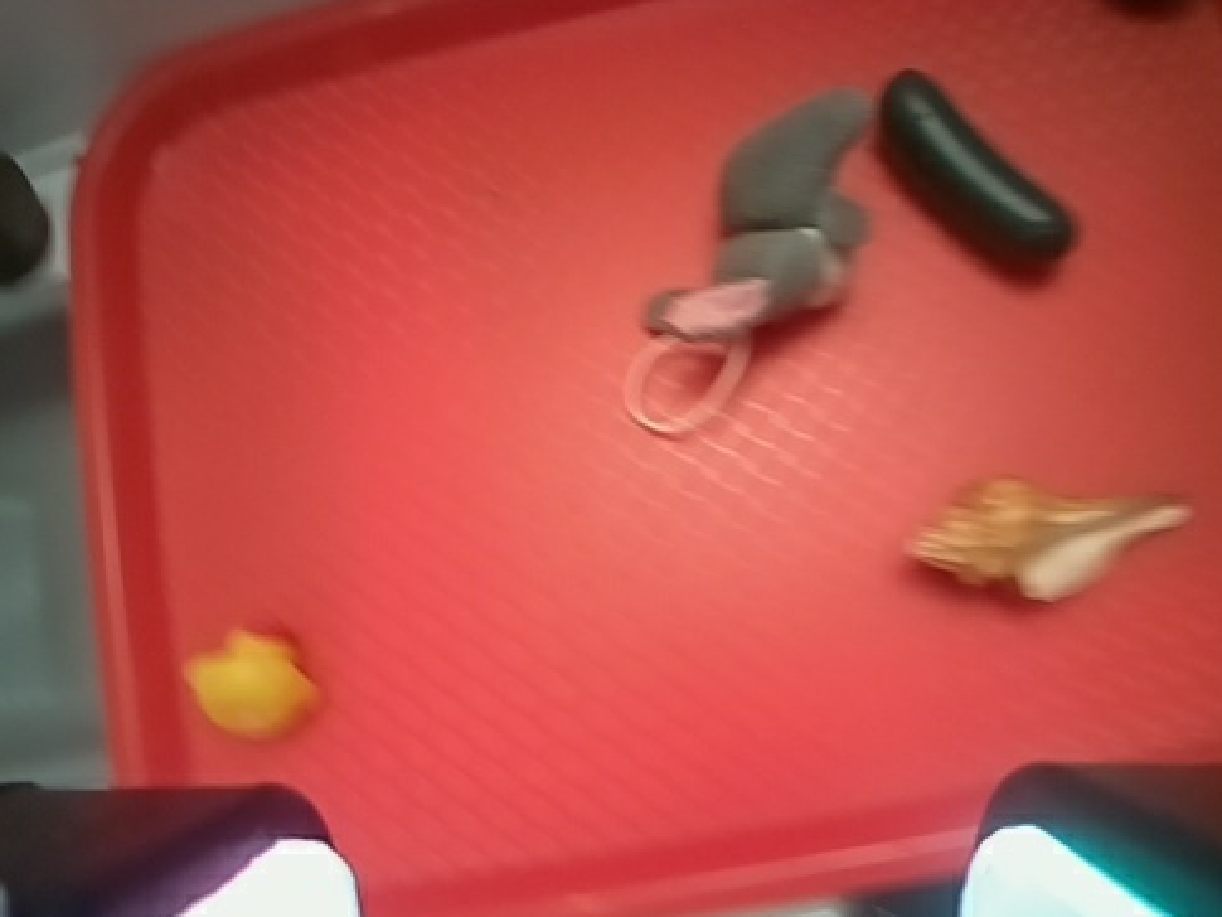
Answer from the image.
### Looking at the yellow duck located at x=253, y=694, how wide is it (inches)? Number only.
1.3

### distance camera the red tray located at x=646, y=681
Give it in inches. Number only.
10.3

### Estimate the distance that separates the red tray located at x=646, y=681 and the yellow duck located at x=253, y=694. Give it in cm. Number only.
12.3

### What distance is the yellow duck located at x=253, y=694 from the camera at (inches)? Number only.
10.1

